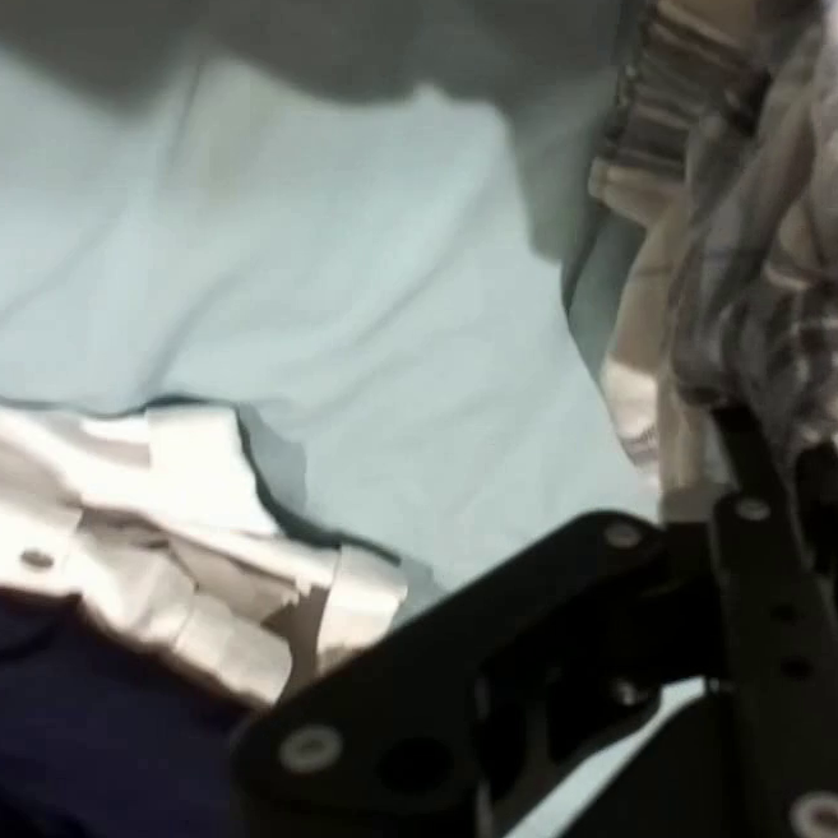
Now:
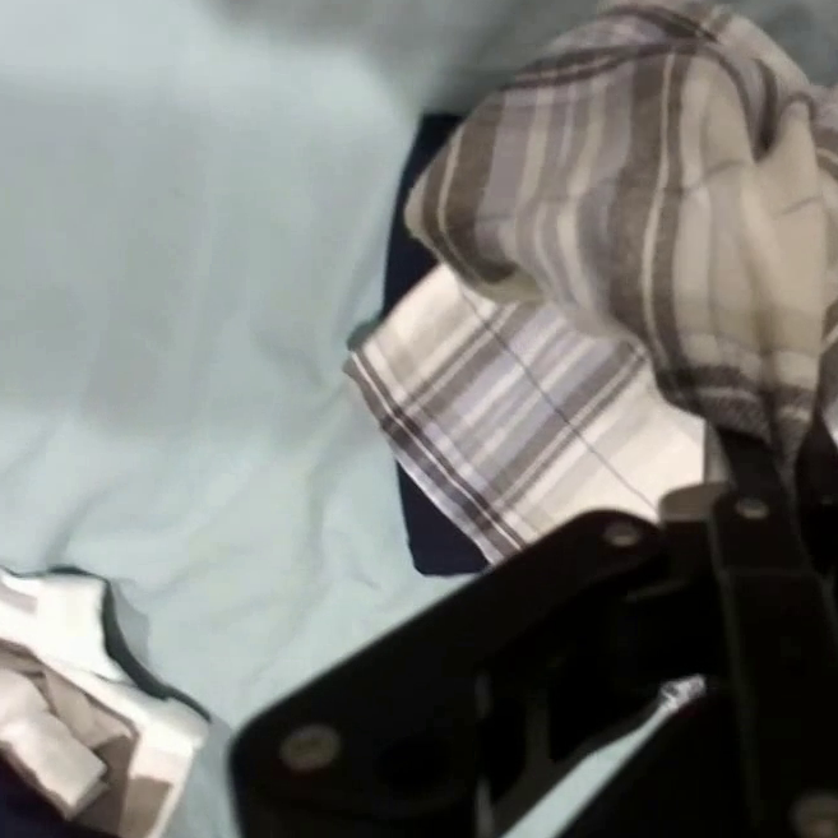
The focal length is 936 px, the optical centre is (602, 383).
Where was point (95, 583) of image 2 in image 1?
[221, 412]
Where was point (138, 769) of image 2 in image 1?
[327, 639]
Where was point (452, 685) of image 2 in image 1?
on the gripper
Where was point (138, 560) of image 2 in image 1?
[289, 371]
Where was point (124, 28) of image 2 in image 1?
out of view
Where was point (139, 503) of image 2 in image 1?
[282, 287]
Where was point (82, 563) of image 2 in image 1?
[195, 387]
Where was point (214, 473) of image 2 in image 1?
[398, 229]
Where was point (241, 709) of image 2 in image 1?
[439, 546]
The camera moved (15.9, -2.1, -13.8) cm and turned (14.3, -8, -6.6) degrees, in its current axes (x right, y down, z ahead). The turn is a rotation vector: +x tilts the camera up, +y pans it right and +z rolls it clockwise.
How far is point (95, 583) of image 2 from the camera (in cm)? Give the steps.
Match in image 1: (221, 412)
Lens distortion: small
With the camera's turn undone = (221, 412) rotated by (-14.3, 8, 6.6) degrees = (342, 609)
Disparity in x = 342 - 95 = 247 px
Pixels from centre = 342 - 602 = -260 px
Depth = (focal length × move right - pixels from centre × move ahead) / disparity = (936 × 15.9 - (-260) × (-13.8)) / 247 = (14882.4 - 3588) / 247 = 11294.4 / 247 = 45.7 cm
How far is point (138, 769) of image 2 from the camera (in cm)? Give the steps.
Match in image 1: (327, 639)
Lens distortion: small
With the camera's turn undone = (327, 639) rotated by (-14.3, 8, 6.6) degrees = (401, 870)
Disparity in x = 401 - 138 = 263 px
Pixels from centre = 401 - 602 = -201 px
Depth = (focal length × move right - pixels from centre × move ahead) / disparity = (936 × 15.9 - (-201) × (-13.8)) / 263 = (14882.4 - 2773.8) / 263 = 12108.6 / 263 = 46.0 cm
